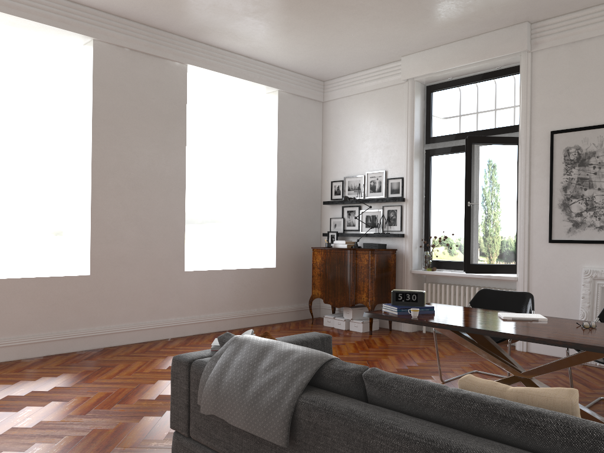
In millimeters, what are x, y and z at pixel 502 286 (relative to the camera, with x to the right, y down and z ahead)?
(2691, 657, 7007)

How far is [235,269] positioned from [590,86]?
506 centimetres

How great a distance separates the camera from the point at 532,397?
1964 millimetres

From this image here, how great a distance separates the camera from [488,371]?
17.7ft

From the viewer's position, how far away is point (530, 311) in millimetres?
4842

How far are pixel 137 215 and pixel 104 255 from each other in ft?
2.13

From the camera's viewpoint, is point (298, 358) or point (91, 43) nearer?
point (298, 358)

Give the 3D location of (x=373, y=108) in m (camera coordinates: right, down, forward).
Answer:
(1.11, -2.01, 8.11)

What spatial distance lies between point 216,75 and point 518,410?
263 inches

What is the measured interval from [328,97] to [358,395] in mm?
7080

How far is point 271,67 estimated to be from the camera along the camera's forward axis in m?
8.00

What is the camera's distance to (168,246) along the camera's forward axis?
6.87 m

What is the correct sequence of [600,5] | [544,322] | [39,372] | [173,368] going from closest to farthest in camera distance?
[173,368] < [544,322] < [39,372] < [600,5]

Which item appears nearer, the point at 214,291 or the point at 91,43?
the point at 91,43

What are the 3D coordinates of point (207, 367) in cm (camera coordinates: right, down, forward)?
(-53, 72, 290)

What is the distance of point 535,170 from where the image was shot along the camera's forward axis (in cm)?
633

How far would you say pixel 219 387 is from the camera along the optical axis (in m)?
2.74

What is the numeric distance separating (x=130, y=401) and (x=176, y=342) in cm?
235

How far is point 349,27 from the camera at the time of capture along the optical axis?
6550 millimetres

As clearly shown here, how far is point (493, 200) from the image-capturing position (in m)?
6.68

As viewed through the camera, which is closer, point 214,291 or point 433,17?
point 433,17

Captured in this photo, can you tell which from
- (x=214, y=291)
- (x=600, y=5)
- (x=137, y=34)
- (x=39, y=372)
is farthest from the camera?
(x=214, y=291)

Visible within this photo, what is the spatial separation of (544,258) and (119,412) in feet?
16.3
